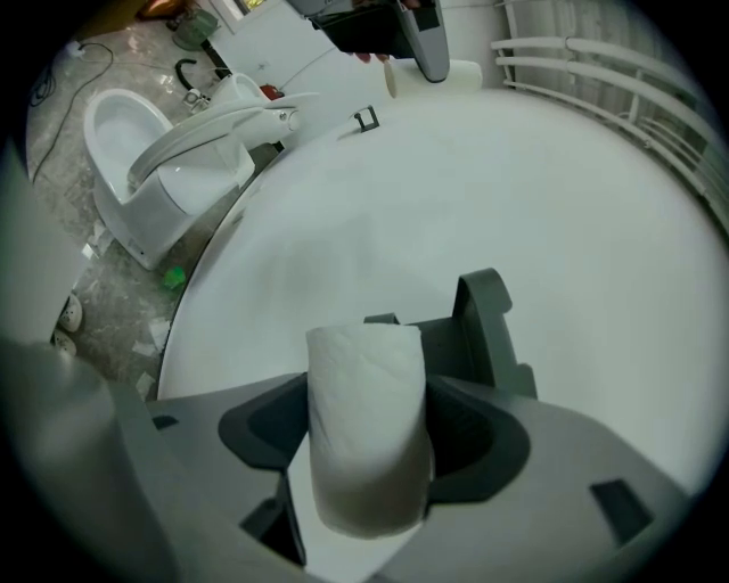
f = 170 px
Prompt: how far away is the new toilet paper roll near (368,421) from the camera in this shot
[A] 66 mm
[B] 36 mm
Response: [A]

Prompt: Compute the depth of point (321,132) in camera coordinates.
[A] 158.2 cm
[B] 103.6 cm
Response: [B]

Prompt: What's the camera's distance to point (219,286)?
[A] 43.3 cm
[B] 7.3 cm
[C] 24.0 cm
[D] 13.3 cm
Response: [A]

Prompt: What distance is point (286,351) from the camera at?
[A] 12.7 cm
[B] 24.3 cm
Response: [B]

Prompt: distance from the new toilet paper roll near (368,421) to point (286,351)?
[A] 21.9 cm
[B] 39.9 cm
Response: [A]

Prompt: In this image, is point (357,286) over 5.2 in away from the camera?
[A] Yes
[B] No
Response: [A]

